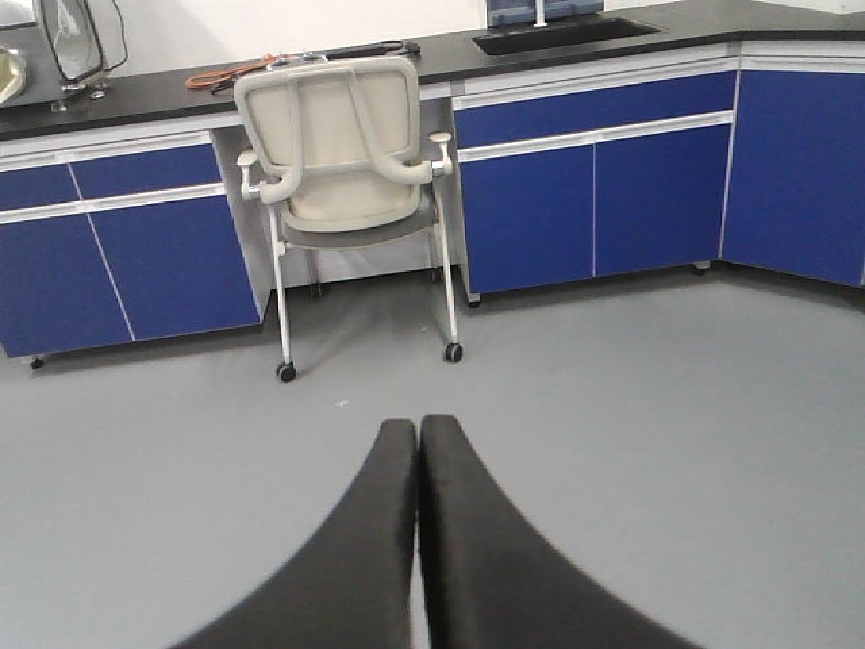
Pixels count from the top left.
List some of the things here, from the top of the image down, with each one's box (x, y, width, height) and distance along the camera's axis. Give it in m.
- silver metal device: [0, 0, 105, 108], 1.818 m
- black sink: [473, 18, 188, 37], 2.123 m
- orange cable: [185, 54, 93, 35], 2.016 m
- beige office chair: [235, 57, 227, 326], 1.655 m
- blue cabinet: [723, 70, 142, 215], 1.869 m
- blue cabinet: [458, 72, 277, 77], 1.837 m
- blue cabinet: [596, 126, 134, 150], 1.983 m
- blue cabinet: [72, 145, 148, 52], 1.817 m
- blue cabinet: [461, 146, 132, 147], 1.970 m
- blue cabinet: [0, 164, 78, 47], 1.814 m
- blue cabinet: [92, 196, 168, 143], 1.957 m
- blue cabinet: [0, 215, 132, 142], 1.965 m

